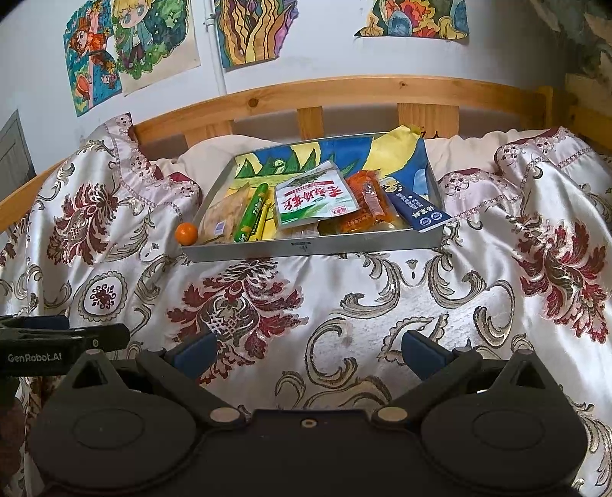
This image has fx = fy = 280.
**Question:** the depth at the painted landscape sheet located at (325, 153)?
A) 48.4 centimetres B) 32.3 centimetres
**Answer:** A) 48.4 centimetres

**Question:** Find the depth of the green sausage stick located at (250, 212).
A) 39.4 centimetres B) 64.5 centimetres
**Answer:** A) 39.4 centimetres

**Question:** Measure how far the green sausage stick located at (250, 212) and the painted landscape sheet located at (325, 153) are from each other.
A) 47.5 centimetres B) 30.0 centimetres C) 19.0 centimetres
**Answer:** C) 19.0 centimetres

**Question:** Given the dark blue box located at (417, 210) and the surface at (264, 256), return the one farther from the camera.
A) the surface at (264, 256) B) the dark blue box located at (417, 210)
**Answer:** A) the surface at (264, 256)

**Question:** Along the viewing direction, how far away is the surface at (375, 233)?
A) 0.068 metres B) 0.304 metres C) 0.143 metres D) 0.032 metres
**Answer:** B) 0.304 metres

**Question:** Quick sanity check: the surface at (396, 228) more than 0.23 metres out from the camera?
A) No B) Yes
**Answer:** B) Yes

